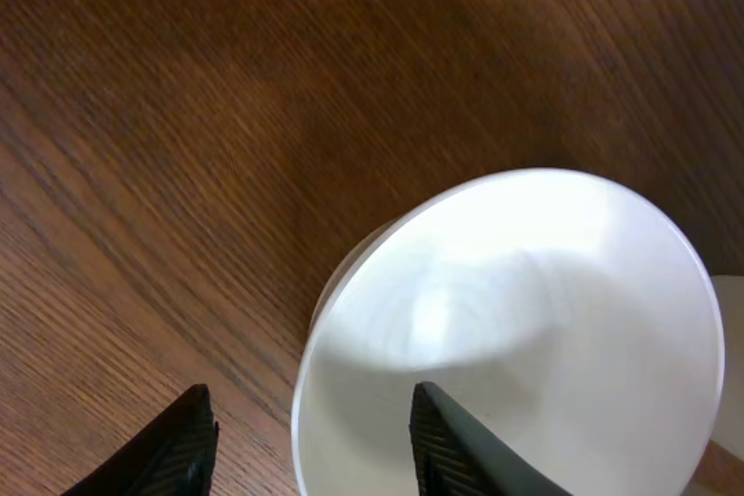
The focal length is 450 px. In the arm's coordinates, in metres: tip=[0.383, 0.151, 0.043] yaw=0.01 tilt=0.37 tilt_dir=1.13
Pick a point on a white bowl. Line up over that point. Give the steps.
White bowl: pixel (526, 296)
Going straight down, the gripper lands at: (287, 329)
Error right in the image ~ 0.086 m
Error up in the image ~ 0.009 m
Image right, in the arm's axes = (cos(yaw), sin(yaw)) = (cos(0.01), sin(0.01)) = (1.000, 0.010)
Image up, in the arm's axes = (-sin(yaw), cos(yaw)) = (-0.010, 1.000)
Move = error right * image right + error up * image up = 0.086 * (1.000, 0.010) + 0.009 * (-0.010, 1.000) = (0.086, 0.010) m
Target = tip + move = (0.383, 0.151) + (0.086, 0.010) = (0.469, 0.161) m
Length of the move = sqrt(0.086**2 + 0.010**2) = 0.087 m
Already lined up (within 0.02 m)? 0.087 >= 0.02, so no
